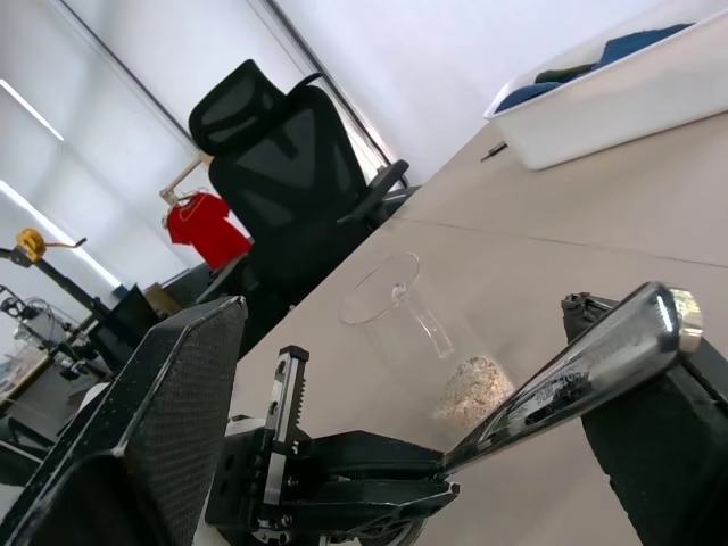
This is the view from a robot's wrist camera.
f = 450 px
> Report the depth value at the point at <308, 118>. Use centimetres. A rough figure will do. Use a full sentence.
The distance from the camera to the point at <308, 118> comes out to 110 cm.
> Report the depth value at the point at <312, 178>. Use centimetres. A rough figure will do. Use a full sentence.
The distance from the camera to the point at <312, 178> comes out to 115 cm.
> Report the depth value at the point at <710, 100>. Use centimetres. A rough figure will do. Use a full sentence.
The distance from the camera to the point at <710, 100> comes out to 37 cm.
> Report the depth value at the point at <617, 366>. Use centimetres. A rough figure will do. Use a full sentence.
The distance from the camera to the point at <617, 366> comes out to 7 cm.
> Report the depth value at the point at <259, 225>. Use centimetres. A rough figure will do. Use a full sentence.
The distance from the camera to the point at <259, 225> comes out to 124 cm.
